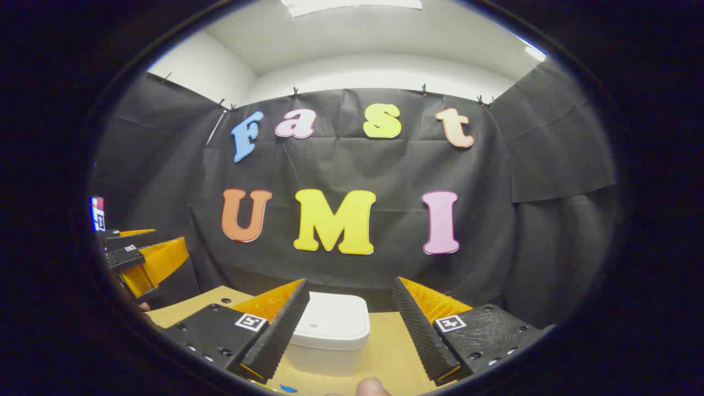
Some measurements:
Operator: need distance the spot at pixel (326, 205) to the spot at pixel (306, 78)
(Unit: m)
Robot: Roughly 1.393 meters in a straight line.
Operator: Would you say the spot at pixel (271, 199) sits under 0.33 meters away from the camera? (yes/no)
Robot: No
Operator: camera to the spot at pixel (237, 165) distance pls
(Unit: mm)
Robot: That's 824 millimeters.
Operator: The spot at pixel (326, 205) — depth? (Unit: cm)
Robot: The camera is 74.6 centimeters from the spot at pixel (326, 205).
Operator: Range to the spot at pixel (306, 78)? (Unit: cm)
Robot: Depth: 115.6 centimeters.
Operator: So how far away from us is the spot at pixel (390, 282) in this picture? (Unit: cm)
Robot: Roughly 66.8 centimeters from the viewpoint.
